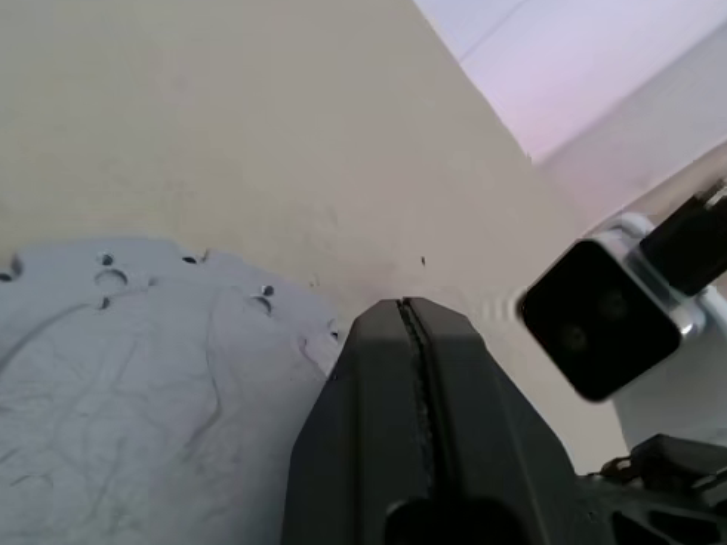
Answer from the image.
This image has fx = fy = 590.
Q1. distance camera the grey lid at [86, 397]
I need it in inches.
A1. Approx. 3.1 inches

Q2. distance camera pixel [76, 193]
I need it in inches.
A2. Approx. 5.8 inches

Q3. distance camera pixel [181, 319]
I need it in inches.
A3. Approx. 3.7 inches

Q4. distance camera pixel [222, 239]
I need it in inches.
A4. Approx. 7.1 inches

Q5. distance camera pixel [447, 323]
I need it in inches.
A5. Approx. 3.4 inches

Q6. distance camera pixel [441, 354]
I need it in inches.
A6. Approx. 2.9 inches

